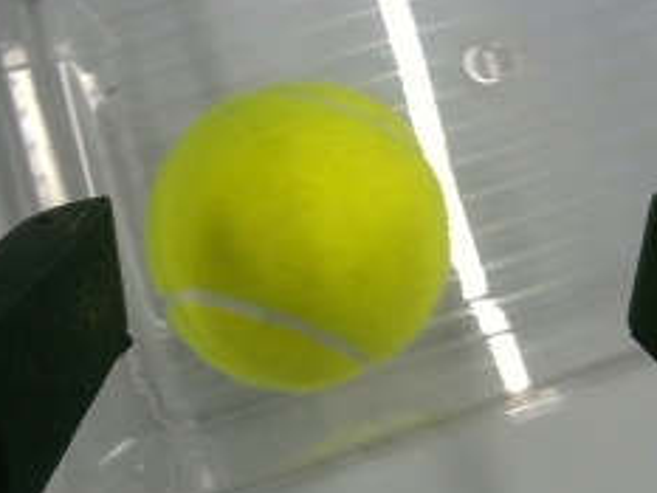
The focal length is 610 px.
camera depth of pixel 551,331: 0.173m
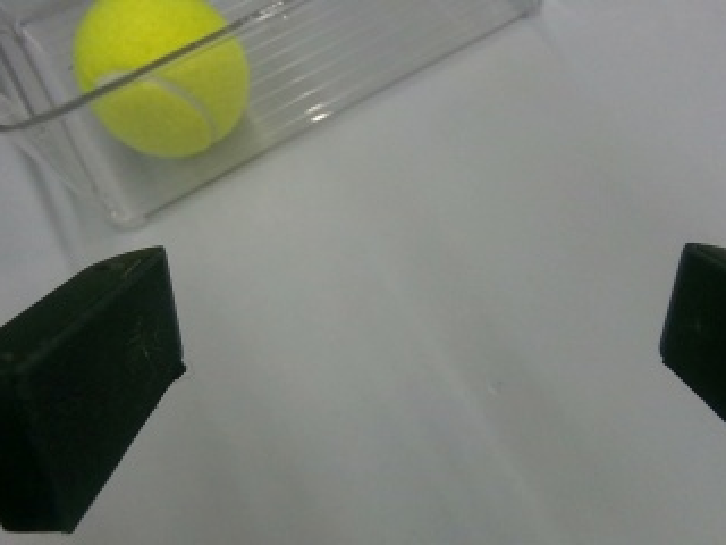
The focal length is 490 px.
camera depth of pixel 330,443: 0.191m
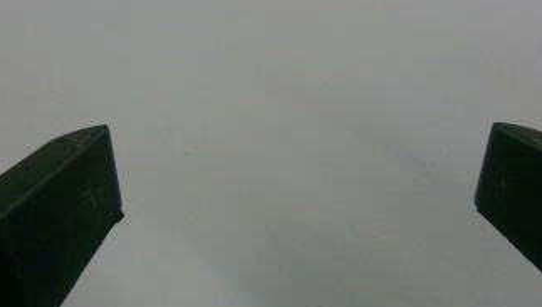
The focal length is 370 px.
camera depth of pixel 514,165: 0.078m
